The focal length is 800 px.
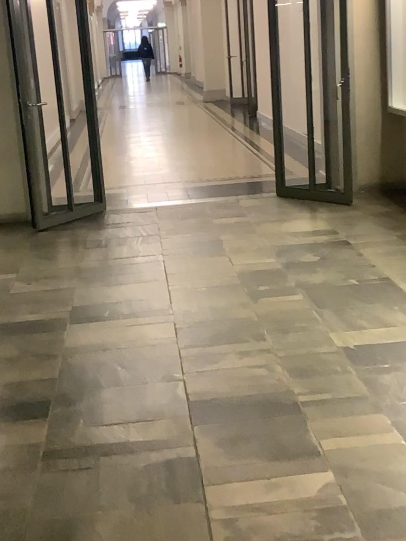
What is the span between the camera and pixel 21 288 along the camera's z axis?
196 inches

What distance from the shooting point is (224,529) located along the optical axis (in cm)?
257

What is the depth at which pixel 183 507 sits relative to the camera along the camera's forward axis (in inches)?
107

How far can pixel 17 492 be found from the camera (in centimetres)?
284

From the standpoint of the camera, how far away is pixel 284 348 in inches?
154

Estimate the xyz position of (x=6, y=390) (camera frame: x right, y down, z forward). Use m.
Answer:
(-0.88, 0.53, 3.64)

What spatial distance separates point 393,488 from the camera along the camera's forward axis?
8.92 feet

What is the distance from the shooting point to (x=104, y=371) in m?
3.77

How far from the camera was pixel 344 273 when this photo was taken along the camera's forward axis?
195 inches

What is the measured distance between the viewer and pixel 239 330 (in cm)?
416
